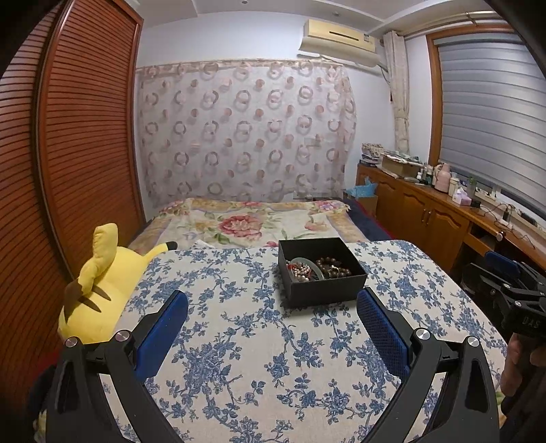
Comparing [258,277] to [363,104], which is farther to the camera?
[363,104]

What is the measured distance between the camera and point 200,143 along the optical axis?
6.195 feet

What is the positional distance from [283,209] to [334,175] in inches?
42.55

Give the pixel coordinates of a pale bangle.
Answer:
[304, 264]

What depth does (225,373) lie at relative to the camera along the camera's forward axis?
0.212 m

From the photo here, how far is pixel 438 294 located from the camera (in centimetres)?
32.2

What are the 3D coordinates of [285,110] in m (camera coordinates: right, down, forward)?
(0.124, -1.230, 1.864)

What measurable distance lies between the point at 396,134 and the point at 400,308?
2203 millimetres

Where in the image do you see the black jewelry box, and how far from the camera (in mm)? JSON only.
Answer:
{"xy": [321, 269], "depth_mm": 375}

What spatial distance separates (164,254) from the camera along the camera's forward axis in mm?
447

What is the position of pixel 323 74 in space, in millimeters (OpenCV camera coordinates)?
(536, -1658, 1708)

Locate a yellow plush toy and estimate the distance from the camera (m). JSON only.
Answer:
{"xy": [99, 290], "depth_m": 0.412}

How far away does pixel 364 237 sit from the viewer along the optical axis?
1118 mm

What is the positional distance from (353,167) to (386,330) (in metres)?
2.462

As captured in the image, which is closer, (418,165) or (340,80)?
(418,165)

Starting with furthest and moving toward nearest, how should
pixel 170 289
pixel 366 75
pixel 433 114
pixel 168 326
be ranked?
pixel 366 75, pixel 433 114, pixel 170 289, pixel 168 326

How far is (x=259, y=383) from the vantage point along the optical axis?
0.203 m

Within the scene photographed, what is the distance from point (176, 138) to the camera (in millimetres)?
1812

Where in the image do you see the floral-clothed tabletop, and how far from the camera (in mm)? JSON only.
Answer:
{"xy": [259, 341], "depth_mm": 263}

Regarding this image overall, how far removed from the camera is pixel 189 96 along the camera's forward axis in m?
1.645

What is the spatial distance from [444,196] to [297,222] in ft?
3.920
